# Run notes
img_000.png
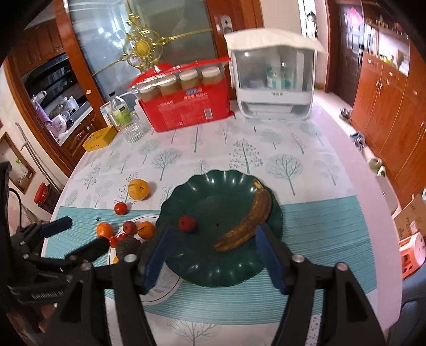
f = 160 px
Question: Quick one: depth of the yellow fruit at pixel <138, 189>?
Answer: The yellow fruit at pixel <138, 189> sits about 35.4 cm away.

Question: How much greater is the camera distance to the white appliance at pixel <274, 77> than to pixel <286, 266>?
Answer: Something like 32.4 cm.

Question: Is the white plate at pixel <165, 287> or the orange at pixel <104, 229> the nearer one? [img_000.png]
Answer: I'd say the white plate.

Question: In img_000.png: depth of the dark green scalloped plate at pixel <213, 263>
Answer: Roughly 25.8 cm from the viewpoint.

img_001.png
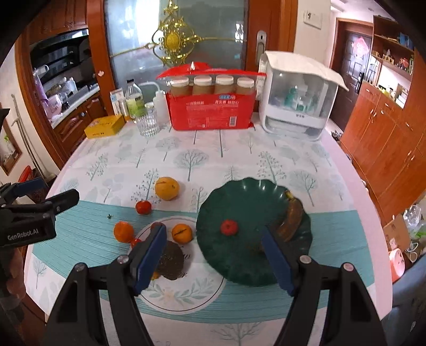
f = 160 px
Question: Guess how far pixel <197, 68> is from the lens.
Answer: Depth: 40.0 cm.

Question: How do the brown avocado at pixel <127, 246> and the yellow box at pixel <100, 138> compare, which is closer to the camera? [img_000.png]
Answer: Should be the brown avocado.

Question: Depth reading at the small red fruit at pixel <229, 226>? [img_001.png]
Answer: Approximately 29.5 cm.

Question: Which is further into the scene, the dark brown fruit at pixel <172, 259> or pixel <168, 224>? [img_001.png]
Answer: I'd go with pixel <168, 224>.

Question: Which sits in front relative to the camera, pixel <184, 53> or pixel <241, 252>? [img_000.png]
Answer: Pixel <241, 252> is nearer the lens.

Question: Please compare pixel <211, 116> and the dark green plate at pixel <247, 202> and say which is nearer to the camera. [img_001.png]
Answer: The dark green plate at pixel <247, 202> sits closer.

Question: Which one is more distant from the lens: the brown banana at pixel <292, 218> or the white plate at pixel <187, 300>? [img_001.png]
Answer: The brown banana is more distant.

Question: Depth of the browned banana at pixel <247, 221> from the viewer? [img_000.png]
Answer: 26.7 cm, roughly.

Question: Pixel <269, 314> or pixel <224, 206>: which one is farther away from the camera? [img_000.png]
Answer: Pixel <224, 206> is farther.

